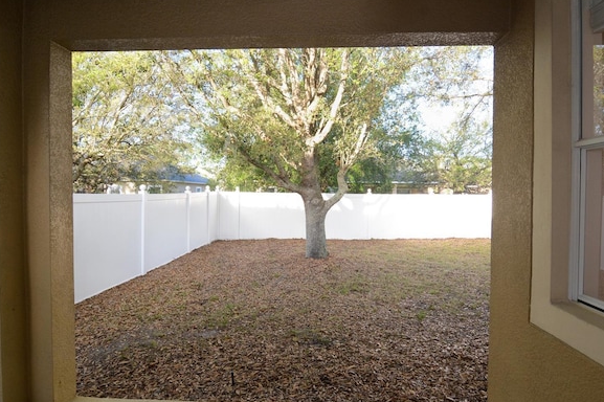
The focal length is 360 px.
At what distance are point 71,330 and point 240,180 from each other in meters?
13.2

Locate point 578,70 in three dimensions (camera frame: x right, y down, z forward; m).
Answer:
(1.46, -0.69, 1.89)

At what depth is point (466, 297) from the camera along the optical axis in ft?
19.4

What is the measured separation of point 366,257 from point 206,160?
701cm

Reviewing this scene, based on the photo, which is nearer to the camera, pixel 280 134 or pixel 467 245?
pixel 280 134

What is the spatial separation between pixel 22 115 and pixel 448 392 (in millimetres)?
3926

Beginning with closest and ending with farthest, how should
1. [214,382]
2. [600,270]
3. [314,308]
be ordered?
1. [600,270]
2. [214,382]
3. [314,308]

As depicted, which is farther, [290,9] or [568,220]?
[290,9]

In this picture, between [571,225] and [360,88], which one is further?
[360,88]

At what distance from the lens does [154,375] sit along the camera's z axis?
11.3 ft

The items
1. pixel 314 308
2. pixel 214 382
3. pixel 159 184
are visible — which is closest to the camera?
pixel 214 382

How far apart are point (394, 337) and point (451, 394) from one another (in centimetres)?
128

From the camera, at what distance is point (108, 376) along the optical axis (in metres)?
3.45

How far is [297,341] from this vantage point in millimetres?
4259

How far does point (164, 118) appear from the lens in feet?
35.5

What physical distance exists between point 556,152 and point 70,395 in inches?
143

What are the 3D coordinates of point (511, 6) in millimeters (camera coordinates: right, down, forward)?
(1336, -1238, 2292)

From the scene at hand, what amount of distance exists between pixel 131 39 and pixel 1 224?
4.82ft

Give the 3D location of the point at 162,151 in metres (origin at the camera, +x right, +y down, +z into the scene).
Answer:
(-4.60, -1.64, 12.10)

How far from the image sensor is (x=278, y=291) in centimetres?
638

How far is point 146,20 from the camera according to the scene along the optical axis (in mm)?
2452

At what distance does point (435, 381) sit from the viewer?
3.28 metres

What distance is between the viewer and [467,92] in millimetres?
8126
